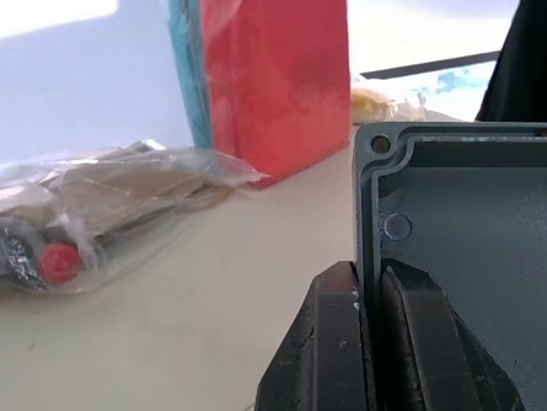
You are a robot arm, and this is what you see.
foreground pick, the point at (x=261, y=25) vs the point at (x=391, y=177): point at (x=391, y=177)
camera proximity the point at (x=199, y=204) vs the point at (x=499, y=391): point at (x=499, y=391)
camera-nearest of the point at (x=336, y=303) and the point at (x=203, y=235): point at (x=336, y=303)
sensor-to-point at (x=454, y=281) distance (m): 0.100
